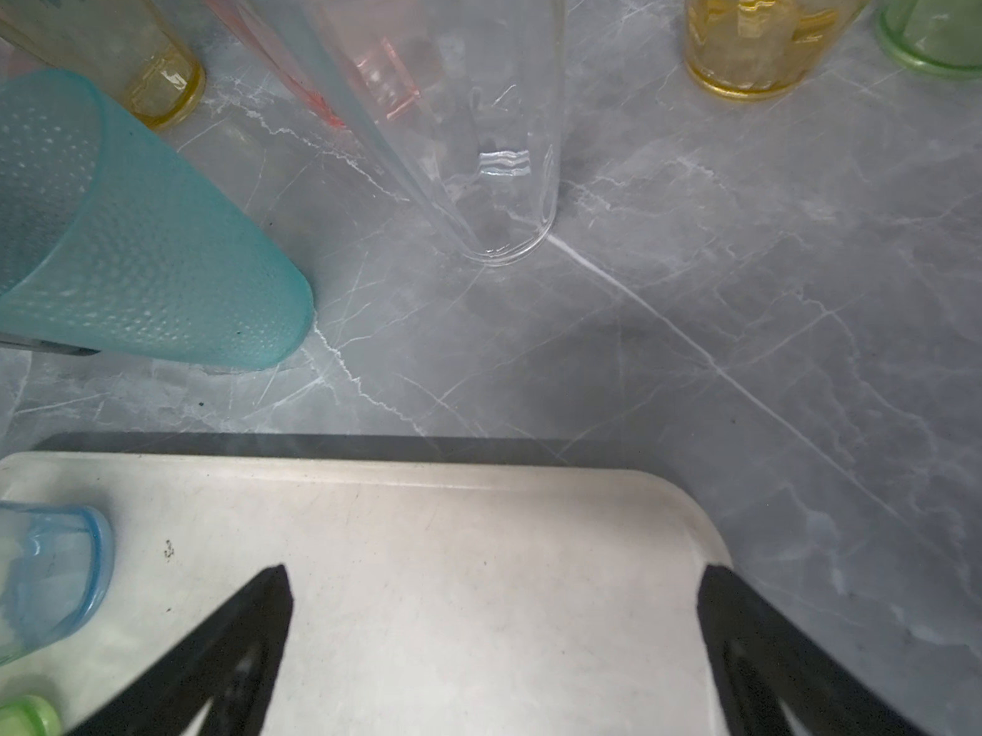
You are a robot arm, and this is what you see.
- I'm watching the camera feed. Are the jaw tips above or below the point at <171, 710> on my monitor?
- above
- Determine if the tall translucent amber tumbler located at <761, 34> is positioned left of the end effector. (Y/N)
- N
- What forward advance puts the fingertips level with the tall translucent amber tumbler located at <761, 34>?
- 5.8 in
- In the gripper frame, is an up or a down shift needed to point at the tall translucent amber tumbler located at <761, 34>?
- up
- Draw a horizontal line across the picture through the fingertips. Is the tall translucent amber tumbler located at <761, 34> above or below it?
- above
